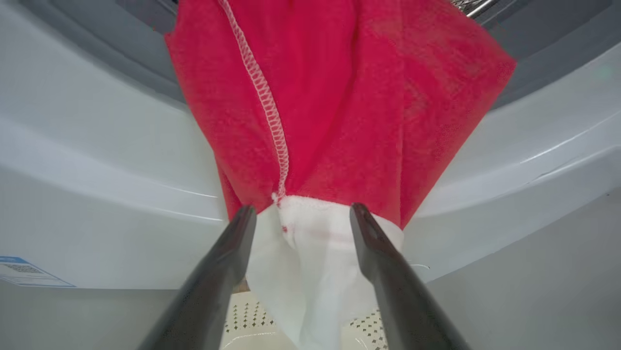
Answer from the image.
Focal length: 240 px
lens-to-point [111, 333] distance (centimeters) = 30
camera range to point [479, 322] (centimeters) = 42
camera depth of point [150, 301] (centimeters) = 33
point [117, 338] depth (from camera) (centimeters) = 30
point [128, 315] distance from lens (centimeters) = 32
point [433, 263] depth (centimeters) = 28
